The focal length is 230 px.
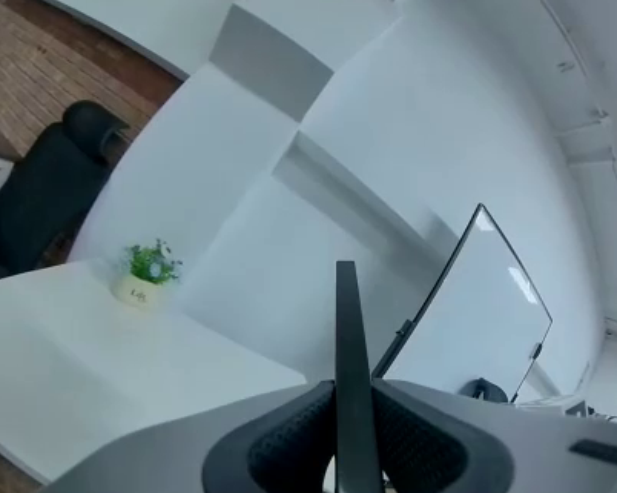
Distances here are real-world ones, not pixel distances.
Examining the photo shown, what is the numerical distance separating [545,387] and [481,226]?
2656 millimetres

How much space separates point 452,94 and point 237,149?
1084 millimetres

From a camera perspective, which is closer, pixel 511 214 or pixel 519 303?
pixel 519 303

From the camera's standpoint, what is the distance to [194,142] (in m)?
0.69

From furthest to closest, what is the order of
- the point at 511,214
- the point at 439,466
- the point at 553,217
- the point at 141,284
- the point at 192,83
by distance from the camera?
the point at 553,217, the point at 511,214, the point at 192,83, the point at 141,284, the point at 439,466

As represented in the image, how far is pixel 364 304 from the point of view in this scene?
1.02 meters

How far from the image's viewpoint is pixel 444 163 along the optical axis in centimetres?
93.8

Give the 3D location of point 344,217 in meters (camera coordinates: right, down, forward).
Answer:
(0.155, -0.129, 0.997)

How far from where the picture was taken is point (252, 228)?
0.92m

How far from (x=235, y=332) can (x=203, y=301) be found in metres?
0.18

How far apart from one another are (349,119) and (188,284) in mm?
818

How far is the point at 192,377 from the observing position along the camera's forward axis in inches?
17.93

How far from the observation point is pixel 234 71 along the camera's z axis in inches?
27.17

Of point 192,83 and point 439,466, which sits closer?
point 439,466

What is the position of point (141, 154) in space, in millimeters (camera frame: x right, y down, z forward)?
(-530, -295, 655)

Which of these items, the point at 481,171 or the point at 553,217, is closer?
the point at 481,171

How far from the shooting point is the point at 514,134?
1068 mm

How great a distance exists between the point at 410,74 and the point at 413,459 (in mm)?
1292

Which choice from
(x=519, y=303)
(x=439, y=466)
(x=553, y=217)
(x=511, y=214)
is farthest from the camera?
(x=553, y=217)

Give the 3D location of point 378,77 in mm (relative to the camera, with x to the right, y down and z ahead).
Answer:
(271, -732, 855)

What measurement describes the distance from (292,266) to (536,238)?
1.64m

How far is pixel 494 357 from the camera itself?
2.880 ft

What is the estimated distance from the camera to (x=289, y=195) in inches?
37.33
